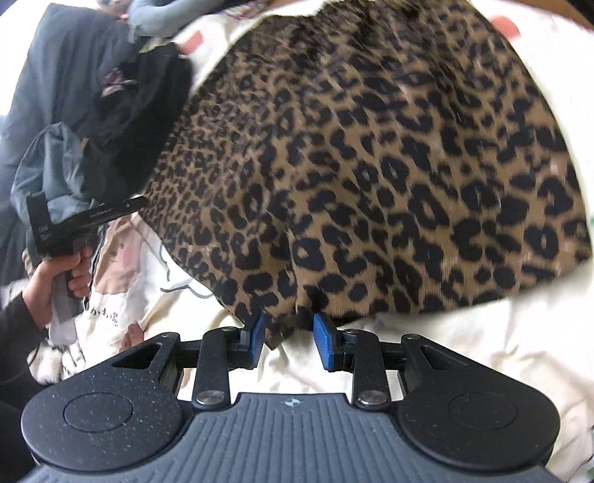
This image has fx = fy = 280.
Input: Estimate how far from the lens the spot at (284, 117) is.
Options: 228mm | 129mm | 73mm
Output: 228mm
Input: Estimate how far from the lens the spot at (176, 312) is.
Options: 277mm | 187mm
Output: 277mm
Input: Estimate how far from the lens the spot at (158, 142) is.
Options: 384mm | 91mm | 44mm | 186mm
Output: 384mm
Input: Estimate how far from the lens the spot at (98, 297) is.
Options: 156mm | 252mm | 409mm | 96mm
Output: 409mm
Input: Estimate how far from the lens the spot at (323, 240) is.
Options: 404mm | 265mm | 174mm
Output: 174mm
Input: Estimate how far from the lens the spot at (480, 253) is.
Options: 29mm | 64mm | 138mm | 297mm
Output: 138mm
